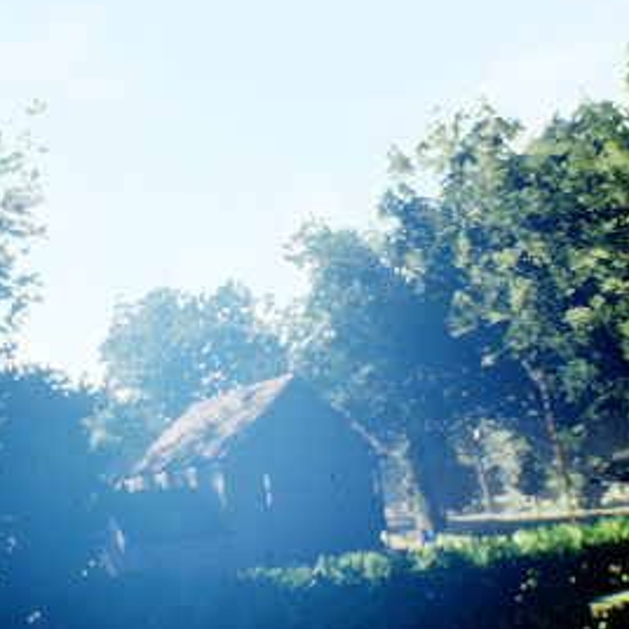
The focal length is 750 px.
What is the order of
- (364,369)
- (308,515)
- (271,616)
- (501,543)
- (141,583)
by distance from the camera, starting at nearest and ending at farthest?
(271,616)
(141,583)
(501,543)
(308,515)
(364,369)

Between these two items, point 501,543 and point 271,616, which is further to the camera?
point 501,543

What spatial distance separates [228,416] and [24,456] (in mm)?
28064

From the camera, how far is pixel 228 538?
3803 cm

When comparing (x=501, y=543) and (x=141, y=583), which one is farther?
(x=501, y=543)

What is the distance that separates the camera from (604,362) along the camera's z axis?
7072 centimetres

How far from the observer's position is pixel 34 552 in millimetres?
16009

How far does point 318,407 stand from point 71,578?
92.1 ft

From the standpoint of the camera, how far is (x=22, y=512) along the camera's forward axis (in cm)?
1645

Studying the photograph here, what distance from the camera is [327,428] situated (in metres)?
44.0

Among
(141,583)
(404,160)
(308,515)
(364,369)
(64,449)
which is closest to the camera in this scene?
(64,449)

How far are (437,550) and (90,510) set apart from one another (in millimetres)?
16456

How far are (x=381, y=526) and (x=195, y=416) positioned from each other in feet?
41.9

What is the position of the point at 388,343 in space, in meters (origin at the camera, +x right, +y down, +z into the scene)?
(6.78, 2.77, 76.99)

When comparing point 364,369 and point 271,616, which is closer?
point 271,616

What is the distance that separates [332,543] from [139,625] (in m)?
27.8

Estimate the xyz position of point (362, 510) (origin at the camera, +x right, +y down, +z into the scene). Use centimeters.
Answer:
(237, 1091, 4404)

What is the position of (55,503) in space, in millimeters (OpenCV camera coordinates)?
(-5816, 4231, 16313)

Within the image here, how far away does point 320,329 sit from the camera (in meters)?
75.8

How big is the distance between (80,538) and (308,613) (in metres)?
7.12

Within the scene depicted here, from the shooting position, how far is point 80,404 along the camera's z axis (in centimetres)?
1749

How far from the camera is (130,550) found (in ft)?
116

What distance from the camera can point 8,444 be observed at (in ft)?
56.1
